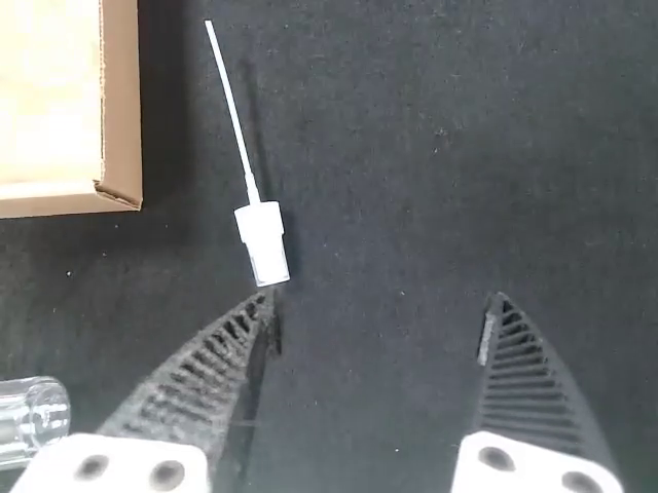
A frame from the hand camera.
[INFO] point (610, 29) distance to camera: 9.6 in
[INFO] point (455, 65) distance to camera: 9.7 in
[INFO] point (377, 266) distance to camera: 9.5 in
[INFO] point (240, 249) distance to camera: 9.7 in
